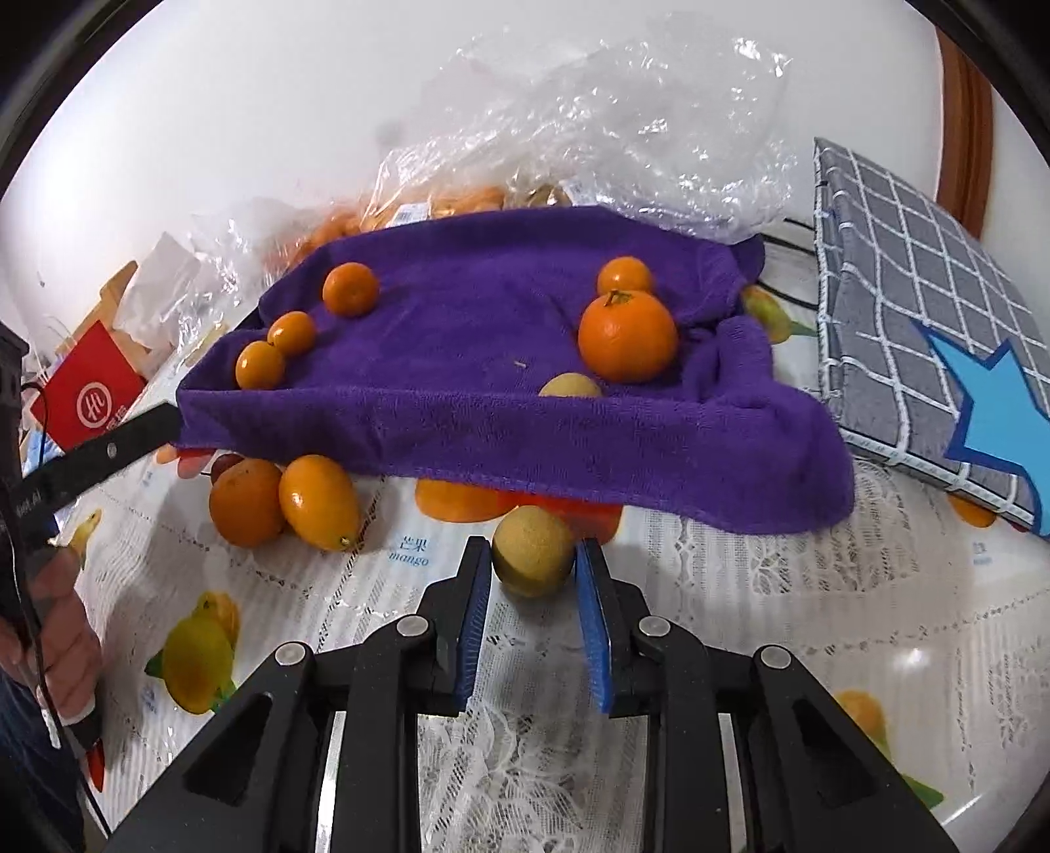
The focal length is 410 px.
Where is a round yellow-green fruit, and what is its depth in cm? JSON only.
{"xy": [533, 552], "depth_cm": 10.8}
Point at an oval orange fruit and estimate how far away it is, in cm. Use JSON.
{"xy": [320, 502], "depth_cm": 13.5}
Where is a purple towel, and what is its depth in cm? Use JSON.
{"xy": [460, 315], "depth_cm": 23.5}
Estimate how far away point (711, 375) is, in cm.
16.4
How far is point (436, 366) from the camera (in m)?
0.206
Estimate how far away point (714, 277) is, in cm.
18.0
